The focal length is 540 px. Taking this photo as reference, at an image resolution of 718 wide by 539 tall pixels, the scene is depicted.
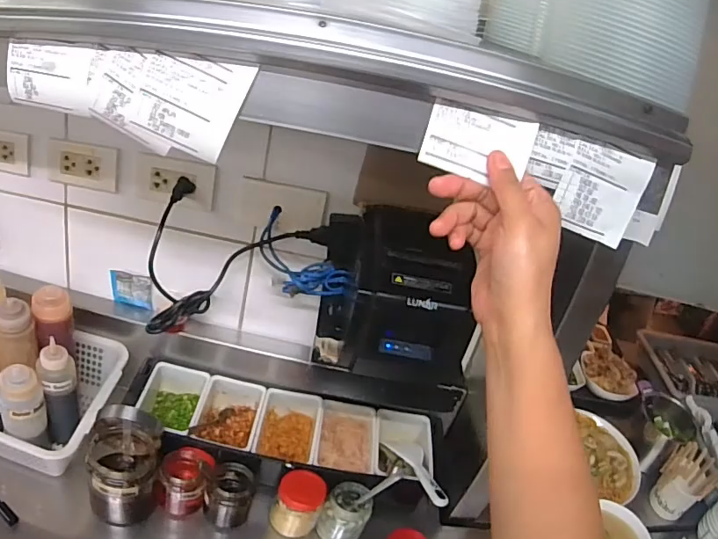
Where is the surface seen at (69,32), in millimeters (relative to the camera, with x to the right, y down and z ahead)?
(-212, -180, 338)

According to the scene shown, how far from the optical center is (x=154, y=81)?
1.174ft

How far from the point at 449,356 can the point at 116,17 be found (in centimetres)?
47.5

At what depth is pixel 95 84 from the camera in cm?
35.8

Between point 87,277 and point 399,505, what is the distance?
0.610m

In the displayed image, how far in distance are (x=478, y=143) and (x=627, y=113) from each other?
0.129 meters

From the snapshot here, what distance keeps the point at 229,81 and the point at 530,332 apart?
26.9cm

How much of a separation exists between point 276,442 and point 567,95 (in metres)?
0.649

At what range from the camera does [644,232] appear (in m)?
0.561

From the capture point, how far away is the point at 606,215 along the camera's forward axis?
1.358 feet

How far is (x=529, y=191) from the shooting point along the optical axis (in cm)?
36.9

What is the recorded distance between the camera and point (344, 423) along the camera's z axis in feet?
2.720

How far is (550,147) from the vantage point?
38.8 centimetres

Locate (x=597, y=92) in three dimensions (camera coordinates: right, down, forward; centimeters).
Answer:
(18.7, -12.5, 36.6)

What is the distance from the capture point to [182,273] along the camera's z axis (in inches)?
31.02

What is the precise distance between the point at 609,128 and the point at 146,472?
0.640 meters

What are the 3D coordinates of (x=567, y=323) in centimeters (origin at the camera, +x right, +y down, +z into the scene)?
(25.0, 6.5, 60.6)

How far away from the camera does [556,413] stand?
0.338 meters
